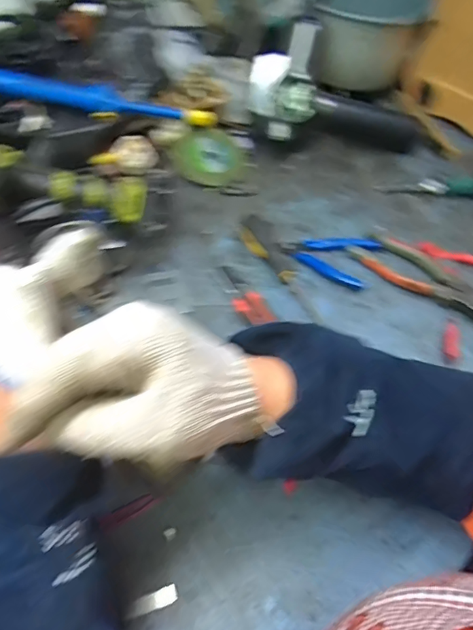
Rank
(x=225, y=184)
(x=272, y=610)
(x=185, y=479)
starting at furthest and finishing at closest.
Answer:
(x=225, y=184), (x=185, y=479), (x=272, y=610)

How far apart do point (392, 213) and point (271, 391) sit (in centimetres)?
42.3

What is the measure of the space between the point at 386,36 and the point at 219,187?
0.37 m

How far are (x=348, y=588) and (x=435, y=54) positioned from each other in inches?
32.13

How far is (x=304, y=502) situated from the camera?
402 mm

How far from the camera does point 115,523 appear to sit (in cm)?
39.3

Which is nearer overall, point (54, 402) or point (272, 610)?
point (54, 402)

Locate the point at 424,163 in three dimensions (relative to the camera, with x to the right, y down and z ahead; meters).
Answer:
(0.279, -0.224, 0.698)

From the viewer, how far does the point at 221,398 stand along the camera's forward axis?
0.26 m

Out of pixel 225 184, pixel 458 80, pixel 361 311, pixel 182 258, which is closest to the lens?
pixel 361 311

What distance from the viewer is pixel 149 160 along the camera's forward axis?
636 mm

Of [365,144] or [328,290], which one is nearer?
[328,290]

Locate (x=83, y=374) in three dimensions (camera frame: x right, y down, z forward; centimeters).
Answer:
(-7.2, 2.8, 22.2)

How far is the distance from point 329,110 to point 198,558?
604 millimetres

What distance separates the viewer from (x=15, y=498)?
9.99 inches

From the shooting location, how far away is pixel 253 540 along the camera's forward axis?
1.281 feet

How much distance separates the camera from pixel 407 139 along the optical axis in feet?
2.33

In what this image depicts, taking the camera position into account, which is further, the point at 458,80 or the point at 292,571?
the point at 458,80

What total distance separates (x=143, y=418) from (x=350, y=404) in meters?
0.13

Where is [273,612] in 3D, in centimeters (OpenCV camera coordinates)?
(2.8, 22.9, 36.2)

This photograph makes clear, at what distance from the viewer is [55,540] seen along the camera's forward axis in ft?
0.84

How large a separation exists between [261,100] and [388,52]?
26.1 centimetres

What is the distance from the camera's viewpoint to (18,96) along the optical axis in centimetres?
59.1
